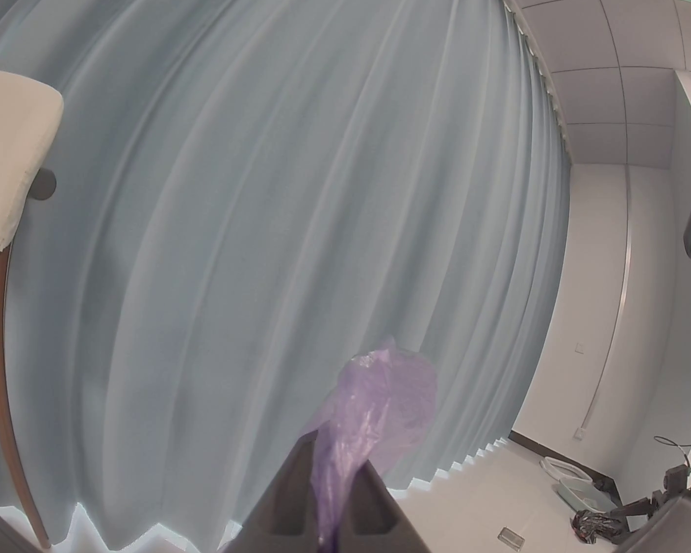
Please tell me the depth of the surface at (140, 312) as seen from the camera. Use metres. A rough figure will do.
0.27 metres
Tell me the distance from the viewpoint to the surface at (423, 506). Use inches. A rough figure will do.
30 inches
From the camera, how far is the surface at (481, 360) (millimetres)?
978 millimetres
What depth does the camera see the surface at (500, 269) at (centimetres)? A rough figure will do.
94 centimetres
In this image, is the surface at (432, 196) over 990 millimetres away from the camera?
no
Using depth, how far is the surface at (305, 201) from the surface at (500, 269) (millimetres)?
885 millimetres
